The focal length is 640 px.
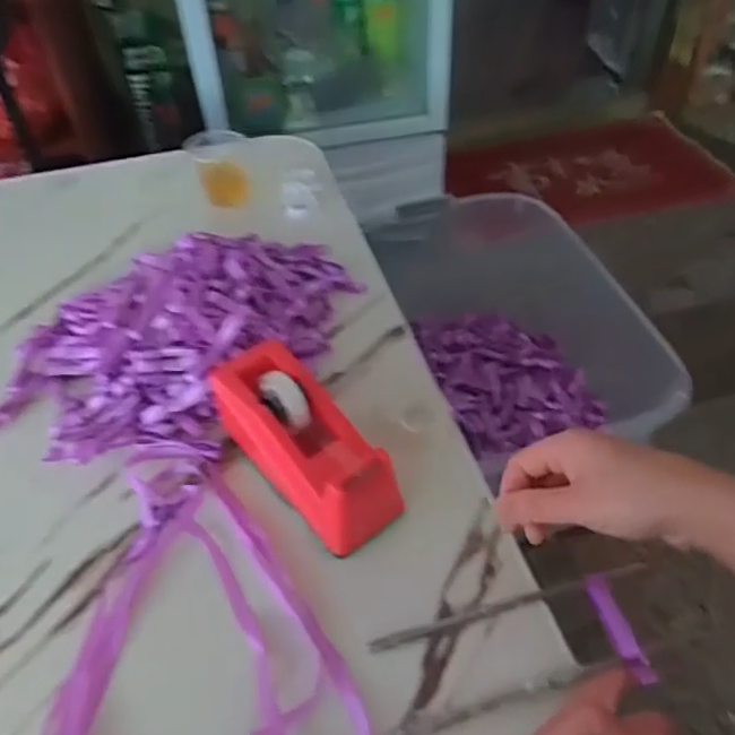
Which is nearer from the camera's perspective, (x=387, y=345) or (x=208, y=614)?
(x=208, y=614)

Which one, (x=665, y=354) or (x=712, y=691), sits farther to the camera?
(x=712, y=691)

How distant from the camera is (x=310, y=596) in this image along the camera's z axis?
15.92 inches

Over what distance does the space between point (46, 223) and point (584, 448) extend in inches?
28.95

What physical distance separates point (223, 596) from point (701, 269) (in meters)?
1.807

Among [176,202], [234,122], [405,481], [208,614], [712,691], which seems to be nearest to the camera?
[208,614]

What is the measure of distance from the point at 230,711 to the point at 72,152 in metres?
1.426

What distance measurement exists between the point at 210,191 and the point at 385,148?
1149mm

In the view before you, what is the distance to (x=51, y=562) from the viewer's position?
432 mm

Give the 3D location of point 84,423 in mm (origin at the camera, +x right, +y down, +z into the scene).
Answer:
(-223, 44, 504)

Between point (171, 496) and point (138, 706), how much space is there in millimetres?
138

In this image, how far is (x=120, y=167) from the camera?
820 mm

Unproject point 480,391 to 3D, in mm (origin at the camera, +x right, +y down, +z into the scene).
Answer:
(158, 34, 900)

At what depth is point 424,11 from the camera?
1613 millimetres

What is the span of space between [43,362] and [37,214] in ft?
1.105

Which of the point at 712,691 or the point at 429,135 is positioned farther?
the point at 429,135

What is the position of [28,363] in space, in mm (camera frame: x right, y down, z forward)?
(-296, -3, 560)

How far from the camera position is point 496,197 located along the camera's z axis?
1020mm

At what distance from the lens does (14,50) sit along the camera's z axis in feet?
4.394

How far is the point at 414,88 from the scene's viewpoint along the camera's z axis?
1.708 meters

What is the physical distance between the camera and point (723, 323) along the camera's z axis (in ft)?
5.795

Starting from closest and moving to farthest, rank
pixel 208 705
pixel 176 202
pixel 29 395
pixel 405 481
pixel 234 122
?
pixel 208 705, pixel 405 481, pixel 29 395, pixel 176 202, pixel 234 122

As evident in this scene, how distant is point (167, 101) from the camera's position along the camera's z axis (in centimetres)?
174.4
